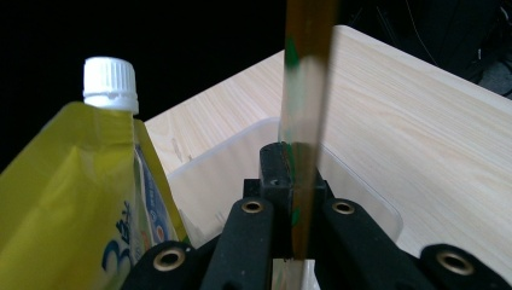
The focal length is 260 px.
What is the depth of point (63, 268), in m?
0.071
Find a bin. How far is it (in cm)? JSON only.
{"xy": [242, 150], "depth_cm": 22.3}
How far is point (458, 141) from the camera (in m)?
0.274
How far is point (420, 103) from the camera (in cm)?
31.6
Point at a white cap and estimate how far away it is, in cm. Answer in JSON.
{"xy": [110, 82], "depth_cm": 10.5}
